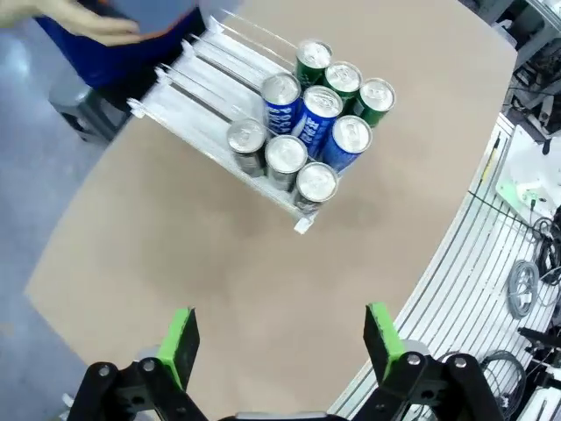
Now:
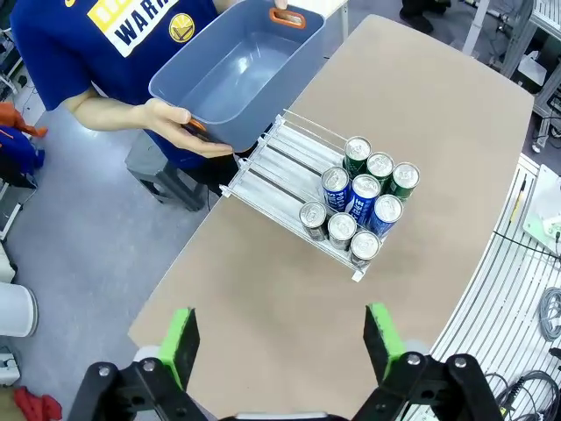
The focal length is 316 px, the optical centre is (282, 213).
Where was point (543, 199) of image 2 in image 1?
[517, 161]
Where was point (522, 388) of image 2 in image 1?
[487, 368]
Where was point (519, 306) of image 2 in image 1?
[487, 277]
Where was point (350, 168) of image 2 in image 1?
[301, 81]
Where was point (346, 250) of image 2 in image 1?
[289, 190]
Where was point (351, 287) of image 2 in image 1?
[293, 240]
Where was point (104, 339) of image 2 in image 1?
[24, 297]
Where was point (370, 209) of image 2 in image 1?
[326, 133]
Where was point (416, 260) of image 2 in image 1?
[378, 211]
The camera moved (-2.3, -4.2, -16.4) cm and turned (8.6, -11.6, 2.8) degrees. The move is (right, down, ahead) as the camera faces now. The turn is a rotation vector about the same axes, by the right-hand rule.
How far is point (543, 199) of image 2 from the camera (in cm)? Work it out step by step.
Same point in image 1: (517, 161)
Lens distortion: too large to triangulate
Estimated depth ≈ 70.4 cm
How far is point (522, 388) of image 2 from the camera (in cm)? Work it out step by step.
Same point in image 1: (487, 368)
Lens distortion: too large to triangulate
Estimated depth ≈ 59.4 cm
